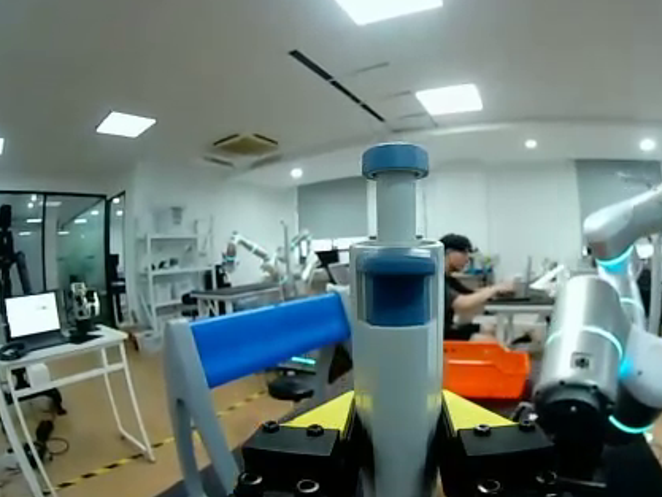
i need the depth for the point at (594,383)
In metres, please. ~0.226 metres
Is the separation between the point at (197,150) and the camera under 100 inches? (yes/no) No
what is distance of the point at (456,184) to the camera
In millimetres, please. ~5207 millimetres
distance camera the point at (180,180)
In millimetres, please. ~4826 millimetres
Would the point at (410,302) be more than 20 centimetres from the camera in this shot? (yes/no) No
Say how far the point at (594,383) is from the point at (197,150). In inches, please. ~192.2 inches
